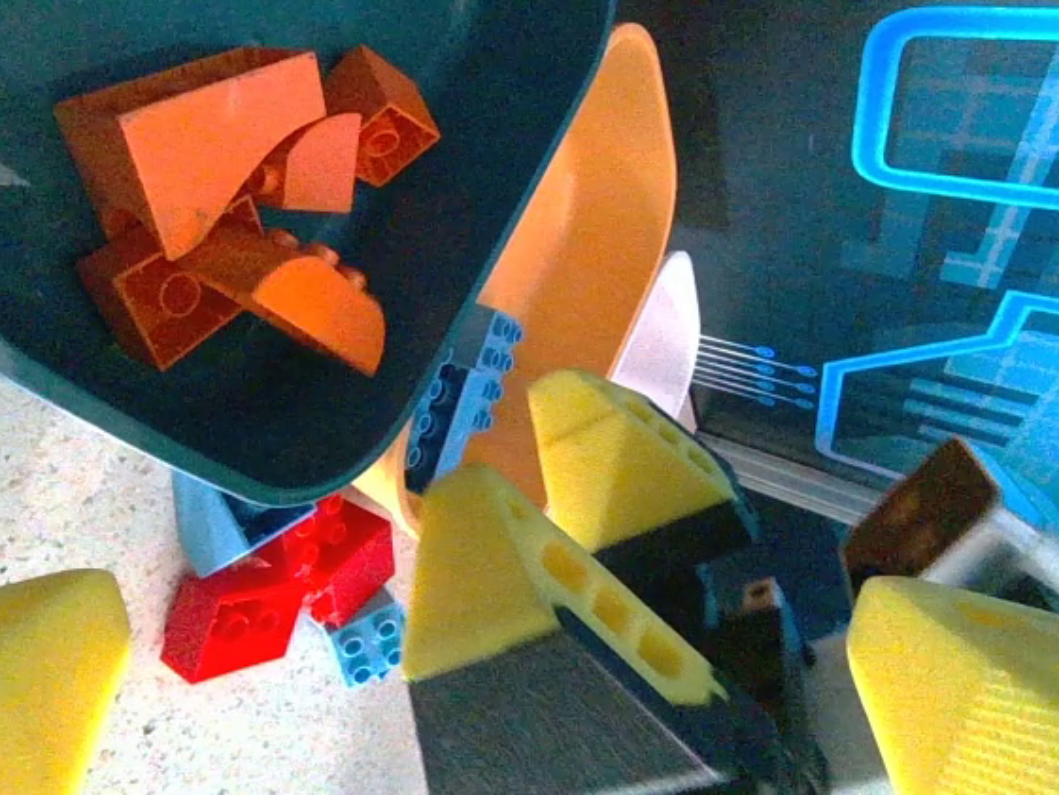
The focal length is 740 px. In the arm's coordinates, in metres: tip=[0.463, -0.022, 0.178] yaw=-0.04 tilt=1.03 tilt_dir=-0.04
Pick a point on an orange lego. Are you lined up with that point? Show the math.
Orange lego: at (365, 85)
Going straight down, the gripper lands at: (51, 399)
Error right in the picture ~ 0.145 m
Error up in the picture ~ 0.037 m
Picture right, in the arm's axes = (cos(yaw), sin(yaw)) = (cos(-0.04), sin(-0.04)) = (0.999, -0.040)
Picture up, in the arm's axes = (-sin(yaw), cos(yaw)) = (0.040, 0.999)
Move = error right * picture right + error up * picture up = 0.145 * (0.999, -0.040) + 0.037 * (0.040, 0.999) = (0.146, 0.031) m
New position = tip + move = (0.463, -0.022) + (0.146, 0.031) = (0.609, 0.009) m
Length of the move = sqrt(0.146**2 + 0.031**2) = 0.149 m
Lined up (within 0.02 m)? 0.149 >= 0.02, so no
